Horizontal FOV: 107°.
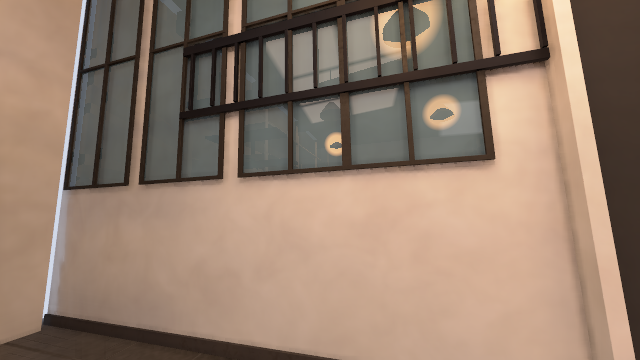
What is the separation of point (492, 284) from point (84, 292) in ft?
10.450

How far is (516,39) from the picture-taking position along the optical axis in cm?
137.8

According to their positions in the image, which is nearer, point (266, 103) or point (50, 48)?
point (266, 103)

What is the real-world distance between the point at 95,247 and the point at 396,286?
260.5 centimetres

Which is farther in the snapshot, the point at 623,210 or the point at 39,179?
the point at 39,179

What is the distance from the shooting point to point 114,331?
6.385ft

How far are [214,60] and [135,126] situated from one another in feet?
3.282

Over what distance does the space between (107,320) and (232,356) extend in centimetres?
126.2

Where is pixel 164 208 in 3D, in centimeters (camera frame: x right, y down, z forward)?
(-129.8, 23.8, 197.9)

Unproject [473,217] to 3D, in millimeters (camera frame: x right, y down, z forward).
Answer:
(861, 210, 1330)

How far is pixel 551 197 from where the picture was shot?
1.240 metres

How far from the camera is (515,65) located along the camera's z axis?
134.3 cm

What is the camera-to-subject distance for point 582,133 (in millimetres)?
1131

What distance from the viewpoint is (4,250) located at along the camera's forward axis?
6.280 feet

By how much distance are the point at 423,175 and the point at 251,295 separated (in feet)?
4.604

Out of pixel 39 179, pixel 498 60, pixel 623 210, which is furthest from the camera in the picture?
pixel 39 179

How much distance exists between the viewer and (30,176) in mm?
2077

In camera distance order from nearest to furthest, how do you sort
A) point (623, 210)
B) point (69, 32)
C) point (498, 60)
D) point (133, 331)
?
point (623, 210) < point (498, 60) < point (133, 331) < point (69, 32)

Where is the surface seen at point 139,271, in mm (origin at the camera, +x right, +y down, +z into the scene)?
(-1503, 762, 1974)

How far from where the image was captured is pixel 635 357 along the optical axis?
1.038 meters

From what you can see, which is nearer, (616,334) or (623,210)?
(616,334)

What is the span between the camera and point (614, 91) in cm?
117.1

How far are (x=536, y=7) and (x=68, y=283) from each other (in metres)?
4.130
